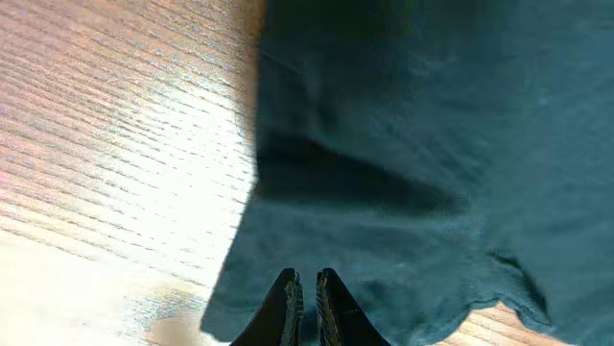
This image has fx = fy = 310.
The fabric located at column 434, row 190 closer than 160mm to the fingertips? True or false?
true
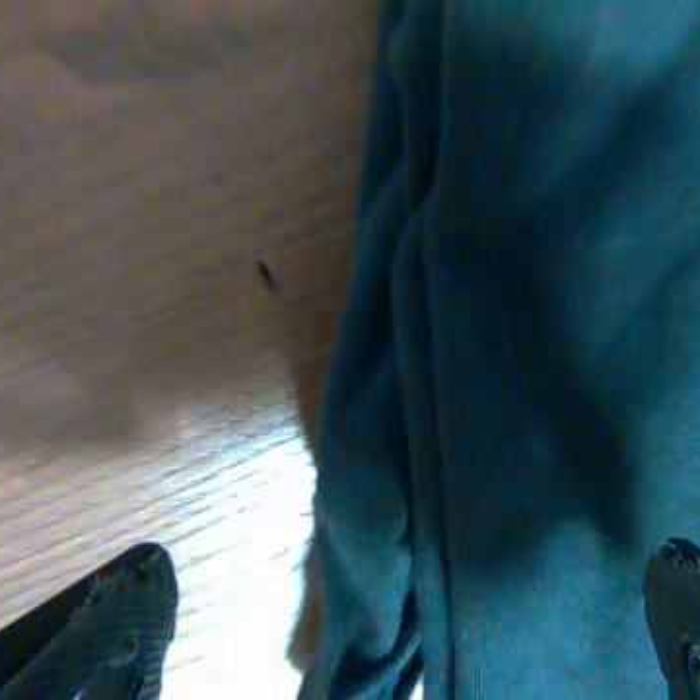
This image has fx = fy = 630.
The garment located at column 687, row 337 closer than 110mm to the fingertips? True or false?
true
